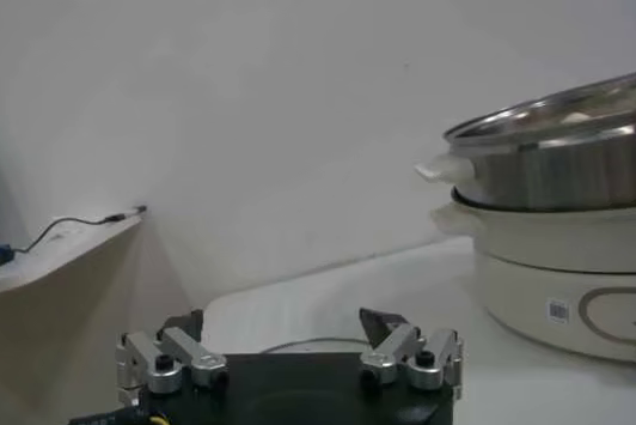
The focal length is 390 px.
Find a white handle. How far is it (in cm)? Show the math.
Location: (451, 169)
Edges: (415, 169), (474, 169)
Size in pixels = 474 - 415 = 59 px
Actual size: about 6.3 cm
Depth = focal length * actual size / size in pixels = 390 * 6.3 / 59 = 41.6 cm
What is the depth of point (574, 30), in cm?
63.3
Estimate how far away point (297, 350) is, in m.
0.52
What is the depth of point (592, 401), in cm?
31.6
